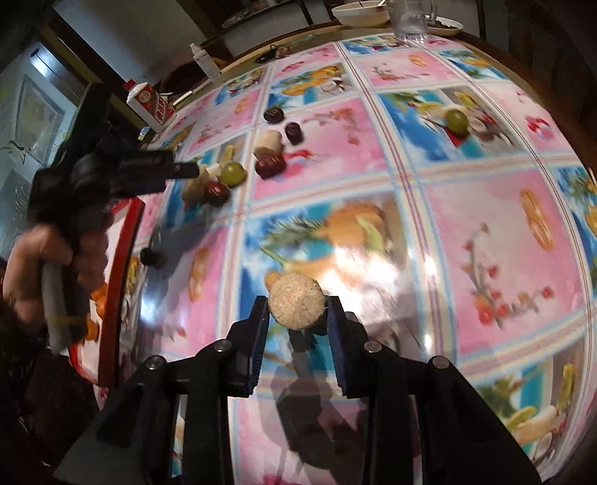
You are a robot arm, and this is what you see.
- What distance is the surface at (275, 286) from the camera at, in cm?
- 11.8 cm or so.
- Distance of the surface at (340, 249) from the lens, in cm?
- 15.8 cm from the camera.
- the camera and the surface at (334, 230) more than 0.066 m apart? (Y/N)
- Y
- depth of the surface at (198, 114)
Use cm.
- It's roughly 40.3 cm from the lens.
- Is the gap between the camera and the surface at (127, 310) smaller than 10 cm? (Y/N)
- N
